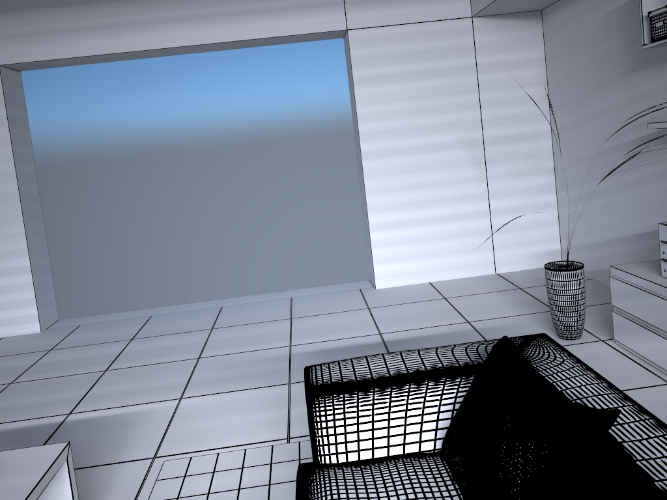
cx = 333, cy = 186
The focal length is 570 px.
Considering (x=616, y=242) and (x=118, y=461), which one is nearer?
(x=118, y=461)

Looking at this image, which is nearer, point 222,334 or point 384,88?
point 222,334

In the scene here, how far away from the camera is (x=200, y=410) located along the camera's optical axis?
2996 millimetres

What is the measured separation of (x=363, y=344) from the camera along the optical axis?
3.69 m

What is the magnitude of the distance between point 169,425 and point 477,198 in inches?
124

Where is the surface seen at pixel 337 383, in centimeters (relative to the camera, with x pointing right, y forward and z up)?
(1, 183, -63)

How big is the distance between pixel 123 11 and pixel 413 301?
3.30 meters

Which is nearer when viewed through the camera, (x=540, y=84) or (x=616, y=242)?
(x=616, y=242)

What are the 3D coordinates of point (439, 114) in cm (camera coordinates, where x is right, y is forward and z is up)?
(90, 490, 61)

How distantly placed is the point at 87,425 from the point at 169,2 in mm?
3229

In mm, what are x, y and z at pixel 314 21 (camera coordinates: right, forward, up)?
(-154, 4773, 1373)

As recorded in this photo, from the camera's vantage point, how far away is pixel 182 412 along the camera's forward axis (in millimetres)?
2995

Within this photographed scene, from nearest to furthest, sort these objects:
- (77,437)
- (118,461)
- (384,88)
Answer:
(118,461) < (77,437) < (384,88)

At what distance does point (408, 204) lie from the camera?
4.94 meters

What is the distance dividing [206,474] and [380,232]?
284 cm

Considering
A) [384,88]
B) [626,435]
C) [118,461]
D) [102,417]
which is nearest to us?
[626,435]

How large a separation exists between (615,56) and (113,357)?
401cm

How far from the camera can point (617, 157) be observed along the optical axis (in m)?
4.00

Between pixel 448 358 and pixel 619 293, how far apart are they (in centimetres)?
166

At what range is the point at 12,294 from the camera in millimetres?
4767

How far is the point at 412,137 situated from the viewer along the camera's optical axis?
4897mm

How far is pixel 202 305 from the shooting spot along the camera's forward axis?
16.8 feet

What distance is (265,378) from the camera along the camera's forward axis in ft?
10.9
